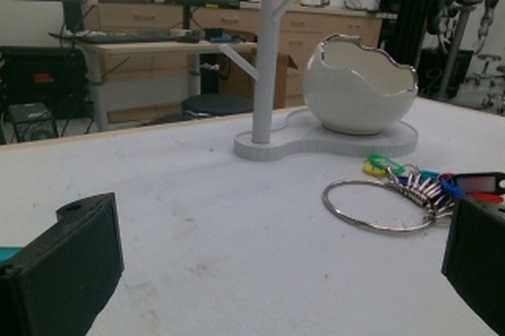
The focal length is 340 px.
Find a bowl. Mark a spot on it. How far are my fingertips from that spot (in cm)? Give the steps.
Where the fingertips would meet: at (277, 212), depth ≈ 11.4 cm
Bowl: at (360, 87), depth ≈ 36.4 cm
Ahead = object depth - fingertip depth = 36.4 - 11.4 = 25.0 cm
Right of the fingertips ≈ 11.0 cm
Down from the fingertips ≈ -11.6 cm
Straight-line distance = sqrt(ahead^2 + right^2 + down^2) = sqrt(25.0^2 + 11.0^2 + (-11.6)^2) = 29.7 cm
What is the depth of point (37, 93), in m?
2.251
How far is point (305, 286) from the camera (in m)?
0.199
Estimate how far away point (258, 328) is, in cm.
17.0
